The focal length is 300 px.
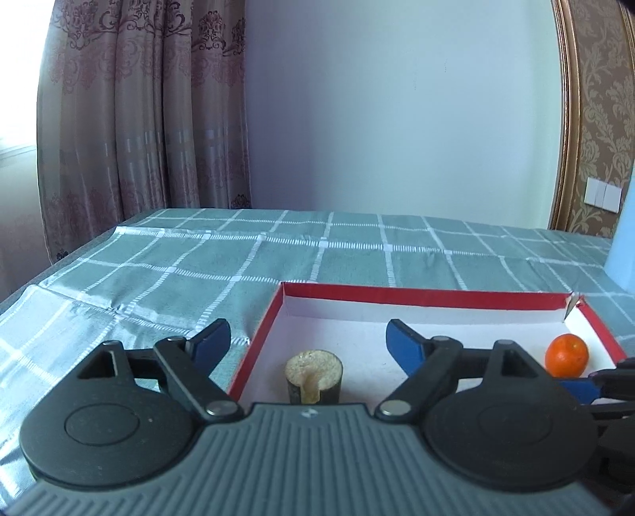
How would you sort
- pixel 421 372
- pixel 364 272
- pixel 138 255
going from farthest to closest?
pixel 138 255 > pixel 364 272 > pixel 421 372

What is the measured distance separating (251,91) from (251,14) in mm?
370

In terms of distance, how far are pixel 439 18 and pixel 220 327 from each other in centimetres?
115.5

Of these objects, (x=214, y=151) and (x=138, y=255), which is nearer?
(x=138, y=255)

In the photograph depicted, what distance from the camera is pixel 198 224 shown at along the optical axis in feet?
1.651

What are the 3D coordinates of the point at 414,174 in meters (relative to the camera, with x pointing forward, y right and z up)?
(0.990, 0.373, 0.280)

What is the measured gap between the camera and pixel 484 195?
907 mm

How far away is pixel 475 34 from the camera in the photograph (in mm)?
695

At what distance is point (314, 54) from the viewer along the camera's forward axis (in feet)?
3.102

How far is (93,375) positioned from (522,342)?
0.307m

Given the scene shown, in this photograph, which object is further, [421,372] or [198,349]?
[198,349]

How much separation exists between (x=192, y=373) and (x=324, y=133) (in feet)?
3.618

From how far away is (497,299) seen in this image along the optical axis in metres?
0.237

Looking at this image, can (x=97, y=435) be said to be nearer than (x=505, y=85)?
Yes

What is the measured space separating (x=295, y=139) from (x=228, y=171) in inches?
12.23

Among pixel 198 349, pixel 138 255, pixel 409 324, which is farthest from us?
pixel 138 255

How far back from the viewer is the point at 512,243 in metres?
0.437

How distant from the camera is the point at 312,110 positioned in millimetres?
1042

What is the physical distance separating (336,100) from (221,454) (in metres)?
1.129

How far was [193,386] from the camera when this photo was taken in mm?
69

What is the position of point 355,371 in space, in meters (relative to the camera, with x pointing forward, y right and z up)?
(0.204, 0.033, -0.088)

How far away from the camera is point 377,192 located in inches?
42.15

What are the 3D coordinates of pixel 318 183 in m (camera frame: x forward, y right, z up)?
(1.149, 0.033, 0.270)
